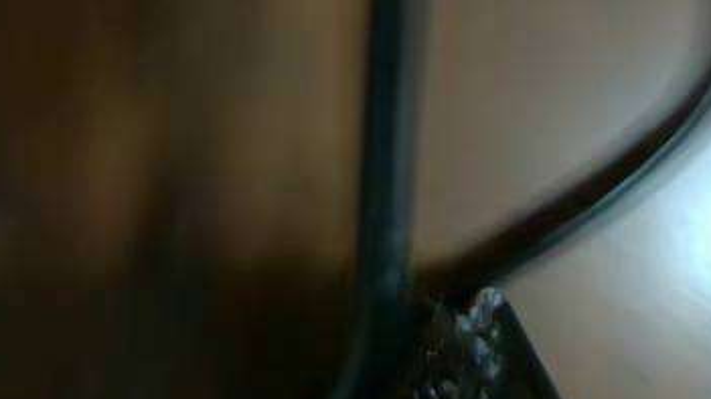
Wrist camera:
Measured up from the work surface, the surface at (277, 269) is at 0 mm.
